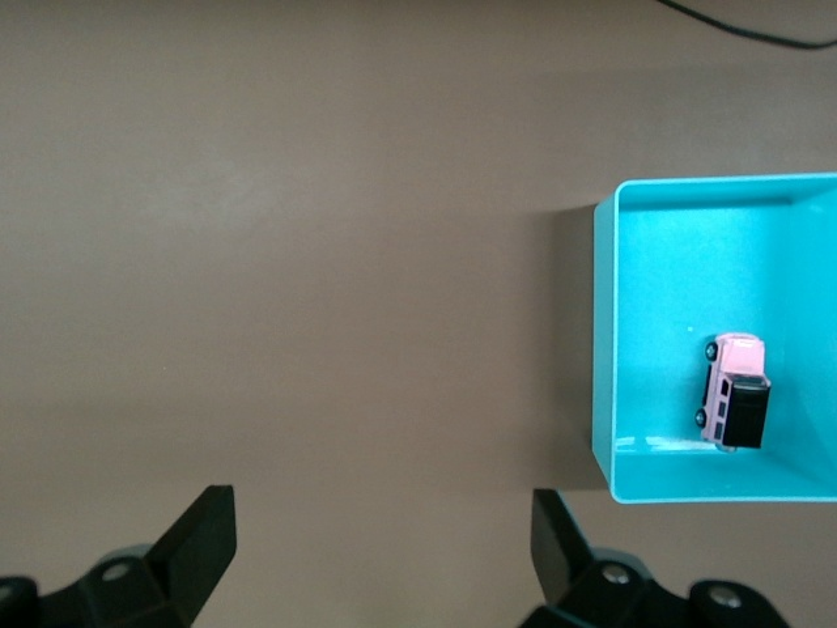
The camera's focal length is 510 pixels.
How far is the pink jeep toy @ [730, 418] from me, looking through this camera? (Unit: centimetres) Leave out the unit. 55.6
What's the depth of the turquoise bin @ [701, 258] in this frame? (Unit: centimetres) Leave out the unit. 57.9
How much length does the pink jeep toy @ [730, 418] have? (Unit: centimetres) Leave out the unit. 13.1
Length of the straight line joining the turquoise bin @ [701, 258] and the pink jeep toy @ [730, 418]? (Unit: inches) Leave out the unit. 7.2
